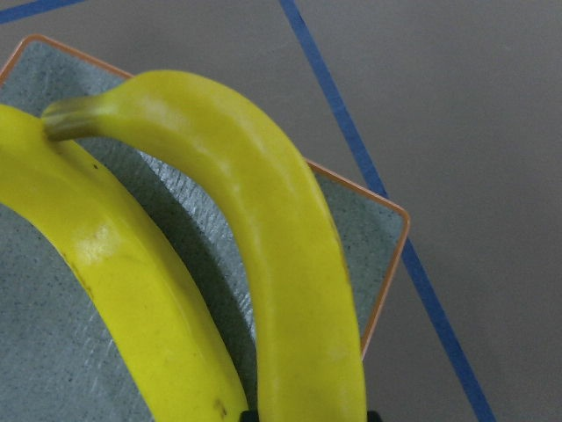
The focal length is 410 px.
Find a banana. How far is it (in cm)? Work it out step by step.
Location: (143, 292)
Endpoints: (84, 287), (160, 233)
Apparent span = √((160 - 84)² + (287 - 233)²) = 93 px
Real span ≈ 3.8 cm
Distance = focal length · real span / apparent span = 410 · 3.8 / 93 = 16.8 cm
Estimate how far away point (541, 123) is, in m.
0.292
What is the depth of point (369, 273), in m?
0.196
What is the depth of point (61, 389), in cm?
19.0
